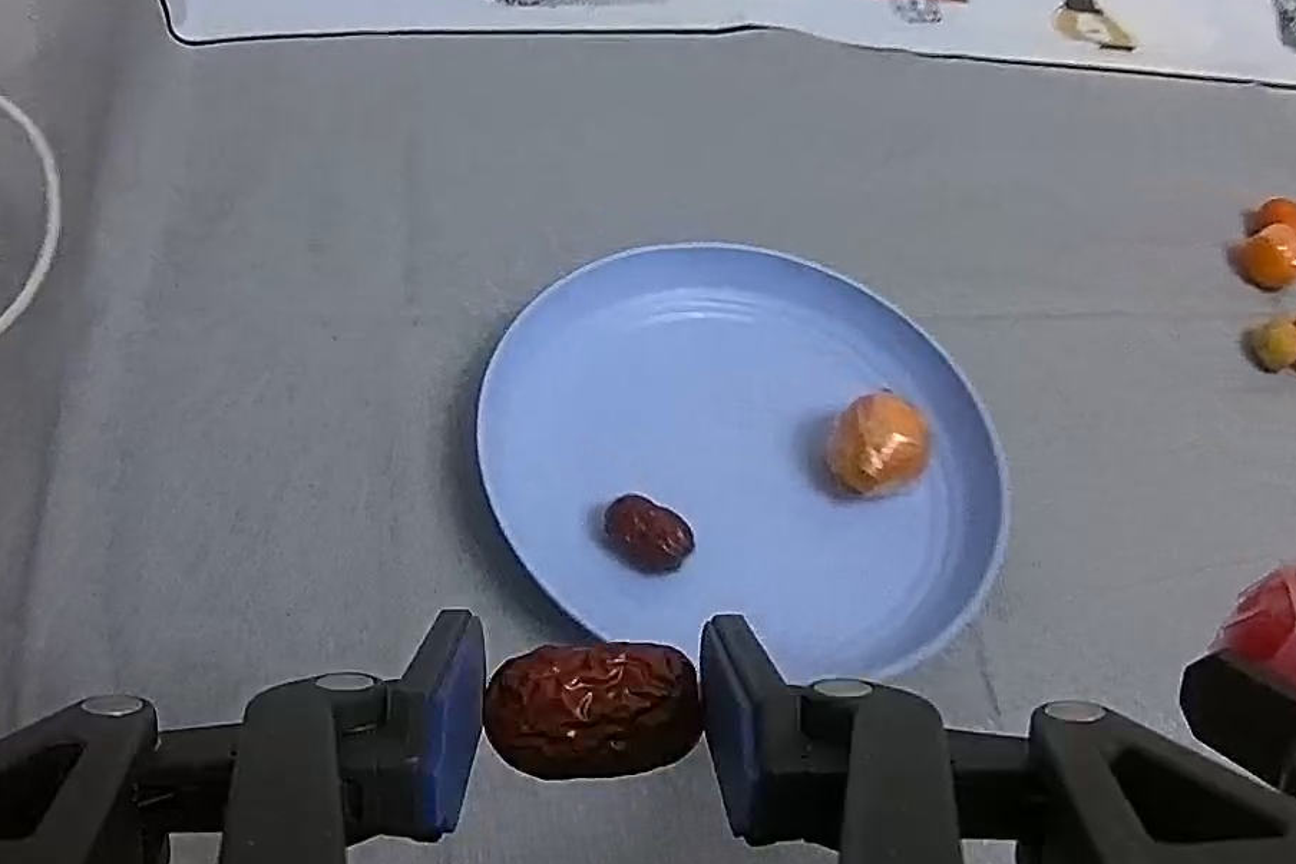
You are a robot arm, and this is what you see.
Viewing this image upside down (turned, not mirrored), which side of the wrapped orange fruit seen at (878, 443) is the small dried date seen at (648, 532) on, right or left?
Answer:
Right
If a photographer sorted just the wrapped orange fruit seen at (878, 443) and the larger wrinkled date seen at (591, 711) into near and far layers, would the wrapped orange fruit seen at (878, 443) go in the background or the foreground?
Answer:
The background
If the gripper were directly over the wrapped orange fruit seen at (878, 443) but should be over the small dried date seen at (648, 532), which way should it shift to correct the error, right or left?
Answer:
Left
